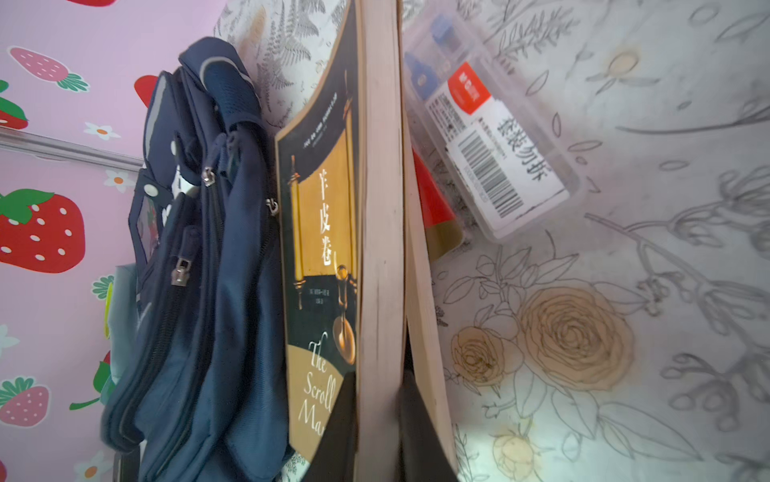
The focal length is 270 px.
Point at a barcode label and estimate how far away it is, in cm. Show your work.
Position in the image: (506, 201)
Endpoints: (466, 136), (512, 211)
Apparent size = sqrt((512 - 466)^2 + (211 - 136)^2) = 88 px
Actual size ≈ 3.9 cm
Depth = focal length * actual size / apparent size = 270 * 3.9 / 88 = 12.0 cm
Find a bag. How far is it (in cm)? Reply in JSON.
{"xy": [199, 395], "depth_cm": 18.5}
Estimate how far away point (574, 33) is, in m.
0.116
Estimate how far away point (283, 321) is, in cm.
19.1
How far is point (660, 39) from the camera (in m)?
0.099
